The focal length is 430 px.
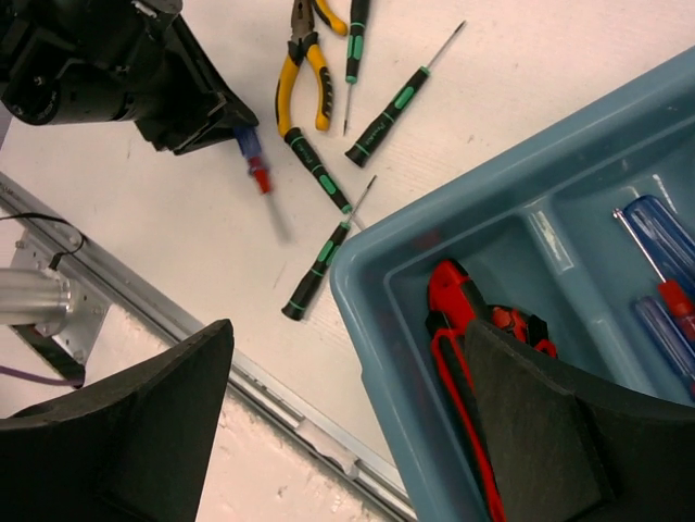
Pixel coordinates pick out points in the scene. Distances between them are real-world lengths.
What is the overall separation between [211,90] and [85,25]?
0.112m

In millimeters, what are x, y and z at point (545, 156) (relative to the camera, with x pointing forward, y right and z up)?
(234, 106, 59)

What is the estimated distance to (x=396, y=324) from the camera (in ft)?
0.956

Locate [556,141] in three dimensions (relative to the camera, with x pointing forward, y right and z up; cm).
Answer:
(23.1, 11.1, 6.6)

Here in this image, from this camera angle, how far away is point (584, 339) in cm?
24.7

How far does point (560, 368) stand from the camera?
3.80 inches

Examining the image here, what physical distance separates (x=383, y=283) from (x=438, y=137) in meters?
0.139

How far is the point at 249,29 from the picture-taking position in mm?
443

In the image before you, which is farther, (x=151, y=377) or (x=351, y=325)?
(x=351, y=325)

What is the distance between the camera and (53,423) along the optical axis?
0.064 m

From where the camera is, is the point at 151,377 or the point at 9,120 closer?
the point at 151,377

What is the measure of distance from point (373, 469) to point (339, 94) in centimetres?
33.2

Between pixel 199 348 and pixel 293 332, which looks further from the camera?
pixel 293 332

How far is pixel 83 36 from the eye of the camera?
231 millimetres

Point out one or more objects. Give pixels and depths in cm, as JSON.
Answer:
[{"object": "cutters", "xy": [450, 295], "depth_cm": 29.9}, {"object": "teal tray", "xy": [375, 315], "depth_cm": 27.5}]

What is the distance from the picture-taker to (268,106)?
425mm

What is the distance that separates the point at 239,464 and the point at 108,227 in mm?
318

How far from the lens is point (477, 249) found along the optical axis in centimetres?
30.9
